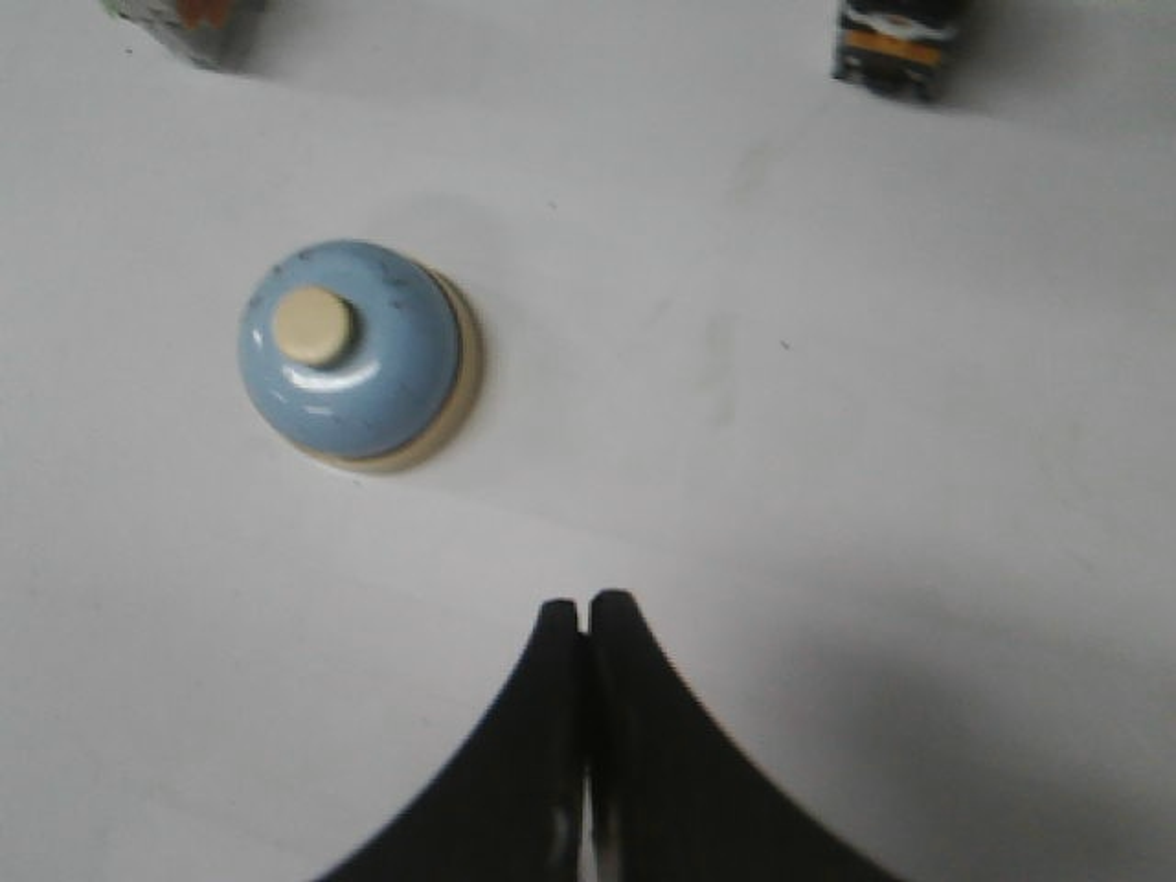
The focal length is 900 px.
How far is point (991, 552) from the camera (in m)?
0.241
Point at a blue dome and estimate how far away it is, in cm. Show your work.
Pixel: (357, 403)
Edges: (249, 300), (447, 399)
Size in the image = √((447 - 249)² + (399 - 300)²) = 221 px
Real size ≈ 5.8 cm
Distance from the camera = focal length × real size / size in the image = 900 × 5.8 / 221 = 23.6 cm
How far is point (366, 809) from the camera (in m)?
0.248
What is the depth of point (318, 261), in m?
0.241
